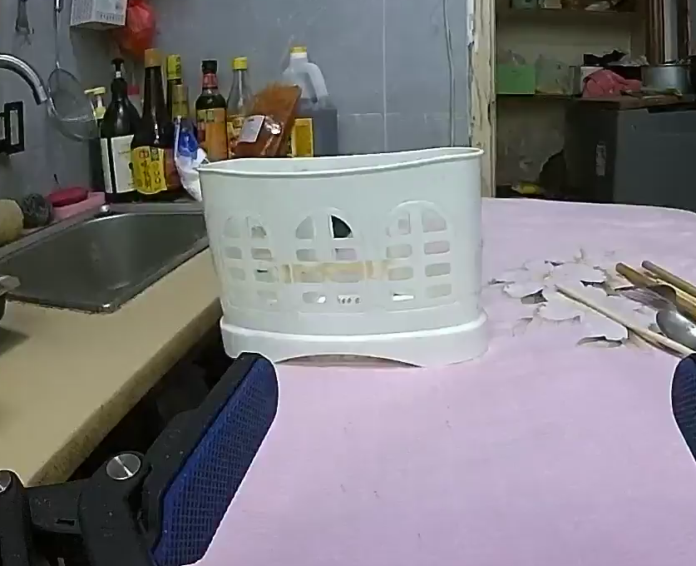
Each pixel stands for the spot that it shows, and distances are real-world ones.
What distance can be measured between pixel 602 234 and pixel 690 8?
1.694 meters

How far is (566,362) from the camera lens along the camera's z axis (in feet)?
0.953

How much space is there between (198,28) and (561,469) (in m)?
1.049

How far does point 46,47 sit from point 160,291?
2.090 feet

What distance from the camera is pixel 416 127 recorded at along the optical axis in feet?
3.035

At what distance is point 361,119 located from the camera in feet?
3.088

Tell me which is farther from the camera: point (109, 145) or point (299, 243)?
point (109, 145)

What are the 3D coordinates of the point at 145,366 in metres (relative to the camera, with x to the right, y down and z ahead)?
(-0.143, 0.060, 0.336)

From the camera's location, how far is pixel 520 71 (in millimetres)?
1852

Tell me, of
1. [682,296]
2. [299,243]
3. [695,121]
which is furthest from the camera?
[695,121]

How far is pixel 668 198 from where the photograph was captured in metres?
1.171

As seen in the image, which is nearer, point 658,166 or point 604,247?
point 604,247

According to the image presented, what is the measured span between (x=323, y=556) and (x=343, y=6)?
0.932 meters

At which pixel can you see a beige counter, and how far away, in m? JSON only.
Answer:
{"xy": [51, 388], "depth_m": 0.299}

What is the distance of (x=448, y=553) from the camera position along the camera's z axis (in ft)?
0.563

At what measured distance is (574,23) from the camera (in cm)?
185.6

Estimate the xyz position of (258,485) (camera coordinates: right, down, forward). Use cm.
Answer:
(-4.5, 9.2, 22.0)

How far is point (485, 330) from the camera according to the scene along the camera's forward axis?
0.326 meters
